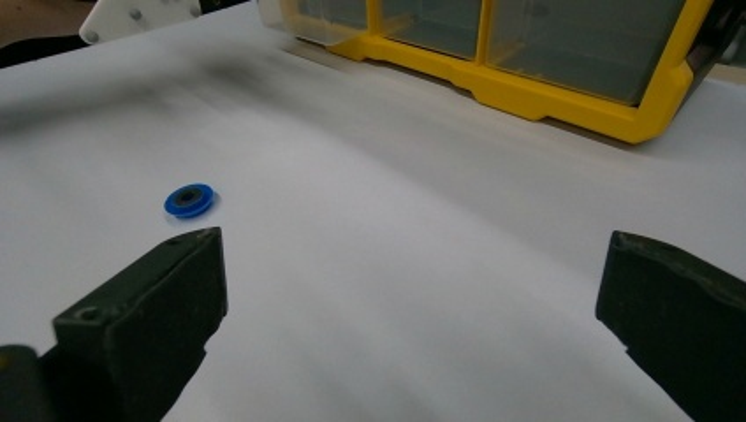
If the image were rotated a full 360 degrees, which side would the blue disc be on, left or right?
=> left
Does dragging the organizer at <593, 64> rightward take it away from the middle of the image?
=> yes
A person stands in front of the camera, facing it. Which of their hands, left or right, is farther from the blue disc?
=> left
